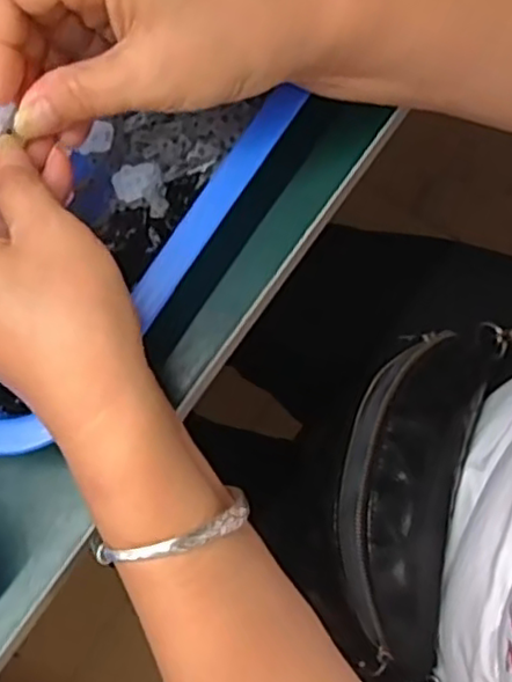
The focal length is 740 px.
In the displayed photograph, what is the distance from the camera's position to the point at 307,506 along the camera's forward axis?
487 millimetres

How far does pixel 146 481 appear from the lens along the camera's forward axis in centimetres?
26.7

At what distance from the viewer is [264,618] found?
28.1 centimetres

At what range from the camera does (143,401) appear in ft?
0.890

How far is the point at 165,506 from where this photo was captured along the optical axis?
0.270 m

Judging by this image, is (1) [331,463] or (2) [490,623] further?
(1) [331,463]

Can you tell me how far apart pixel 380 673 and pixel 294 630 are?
0.175 metres

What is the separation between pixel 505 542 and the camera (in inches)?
15.87

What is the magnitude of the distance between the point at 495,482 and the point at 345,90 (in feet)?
0.796

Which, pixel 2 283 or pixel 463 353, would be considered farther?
pixel 463 353

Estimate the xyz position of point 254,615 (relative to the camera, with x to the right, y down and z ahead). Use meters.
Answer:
(-0.001, 0.107, 0.279)

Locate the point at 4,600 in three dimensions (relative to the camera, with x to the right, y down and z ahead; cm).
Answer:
(-11.3, 11.7, 32.6)

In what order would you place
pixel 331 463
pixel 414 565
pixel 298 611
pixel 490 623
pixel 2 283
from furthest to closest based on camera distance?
pixel 331 463, pixel 414 565, pixel 490 623, pixel 298 611, pixel 2 283

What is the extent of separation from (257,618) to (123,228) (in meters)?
0.199

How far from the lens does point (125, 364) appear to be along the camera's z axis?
0.269m

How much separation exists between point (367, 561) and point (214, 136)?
252 mm

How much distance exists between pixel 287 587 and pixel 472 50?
0.242m

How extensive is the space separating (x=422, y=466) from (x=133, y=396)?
24.3 centimetres

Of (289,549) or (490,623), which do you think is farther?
(289,549)

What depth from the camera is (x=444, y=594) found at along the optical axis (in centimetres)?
44.1

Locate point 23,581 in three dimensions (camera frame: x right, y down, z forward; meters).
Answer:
(-0.105, 0.109, 0.328)

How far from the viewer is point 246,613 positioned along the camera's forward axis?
278mm

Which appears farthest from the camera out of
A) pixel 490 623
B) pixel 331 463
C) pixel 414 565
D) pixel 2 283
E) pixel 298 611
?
pixel 331 463
